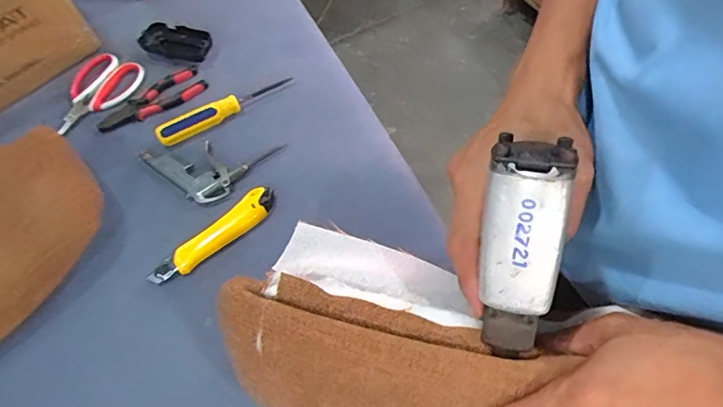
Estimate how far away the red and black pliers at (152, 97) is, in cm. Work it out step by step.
Edges: (101, 131), (202, 81)
Real span across the view ≈ 16.1 cm
Span in pixels = √((202 - 101)² + (131 - 81)²) = 113 px
Focal length ≈ 480 px
Distance from the camera = focal length · real span / span in pixels = 480 · 16.1 / 113 = 68.4 cm
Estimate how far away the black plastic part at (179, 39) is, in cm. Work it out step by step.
Edges: (139, 36), (211, 47)
Real span across the view ≈ 11.1 cm
Span in pixels = √((211 - 139)² + (47 - 36)²) = 73 px
Distance from the camera = focal length · real span / span in pixels = 480 · 11.1 / 73 = 73.0 cm
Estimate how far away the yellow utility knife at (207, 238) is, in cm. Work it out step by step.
Edges: (155, 283), (274, 190)
Real span across the view ≈ 17.7 cm
Span in pixels = √((274 - 155)² + (283 - 190)²) = 151 px
Distance from the camera = focal length · real span / span in pixels = 480 · 17.7 / 151 = 56.3 cm
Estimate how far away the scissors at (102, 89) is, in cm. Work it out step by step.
Edges: (63, 118), (146, 72)
Real span across the view ≈ 13.9 cm
Span in pixels = √((146 - 63)² + (118 - 72)²) = 95 px
Distance from the camera = focal length · real span / span in pixels = 480 · 13.9 / 95 = 70.2 cm
